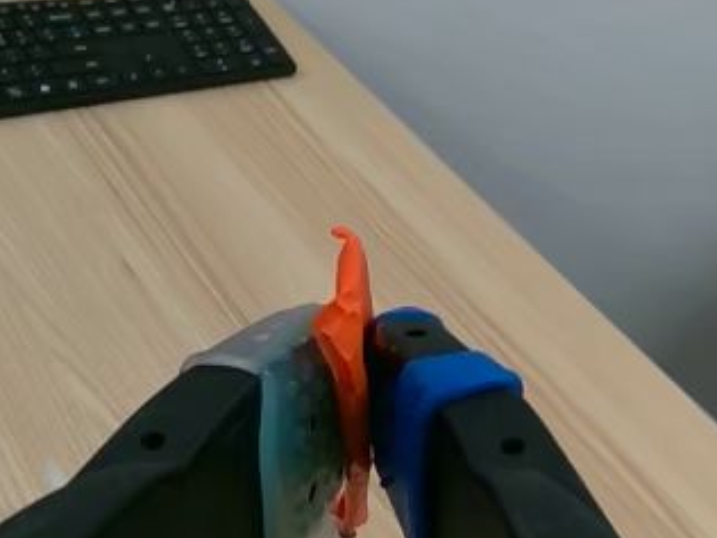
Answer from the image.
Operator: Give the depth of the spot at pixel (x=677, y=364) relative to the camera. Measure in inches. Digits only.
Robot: 41.2
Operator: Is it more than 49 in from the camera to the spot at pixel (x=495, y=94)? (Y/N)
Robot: N
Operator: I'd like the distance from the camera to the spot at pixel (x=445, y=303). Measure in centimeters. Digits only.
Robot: 56.3
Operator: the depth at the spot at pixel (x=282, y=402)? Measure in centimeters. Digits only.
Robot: 10.7
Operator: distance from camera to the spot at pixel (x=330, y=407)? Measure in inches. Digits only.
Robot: 4.8
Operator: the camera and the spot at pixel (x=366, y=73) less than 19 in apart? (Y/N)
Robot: N
